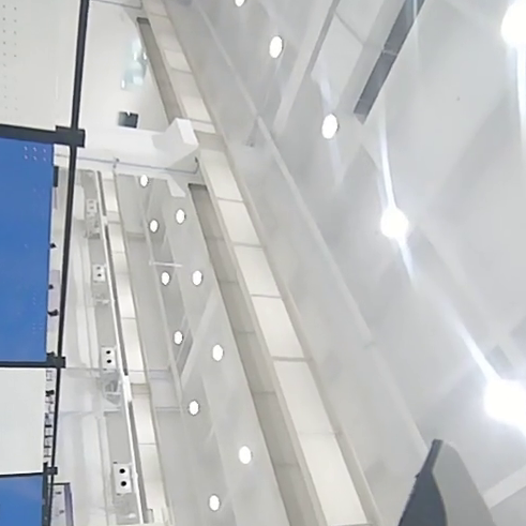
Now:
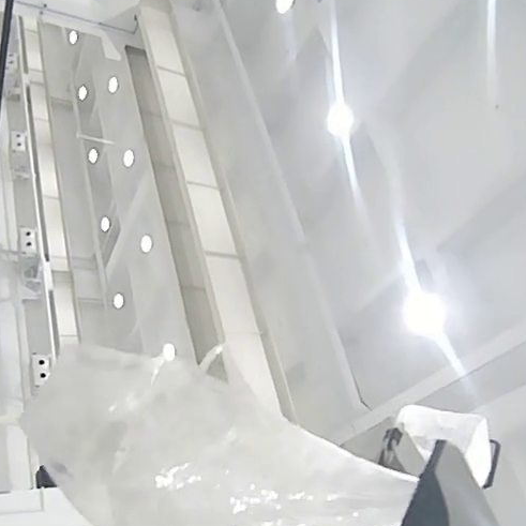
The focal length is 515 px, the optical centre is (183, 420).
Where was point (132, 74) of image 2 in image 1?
[196, 206]
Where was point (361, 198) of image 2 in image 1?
[424, 294]
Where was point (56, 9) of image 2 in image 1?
[127, 161]
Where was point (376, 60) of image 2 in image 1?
[422, 166]
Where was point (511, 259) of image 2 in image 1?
out of view
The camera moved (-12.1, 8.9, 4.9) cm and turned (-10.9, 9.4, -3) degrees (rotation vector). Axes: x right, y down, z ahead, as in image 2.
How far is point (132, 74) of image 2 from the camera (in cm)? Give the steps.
Same point in image 1: (196, 206)
Lens distortion: too large to triangulate
Depth ≈ 777.1 cm
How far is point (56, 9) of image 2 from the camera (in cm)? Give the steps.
Same point in image 1: (127, 161)
Lens distortion: too large to triangulate
Depth ≈ 709.9 cm
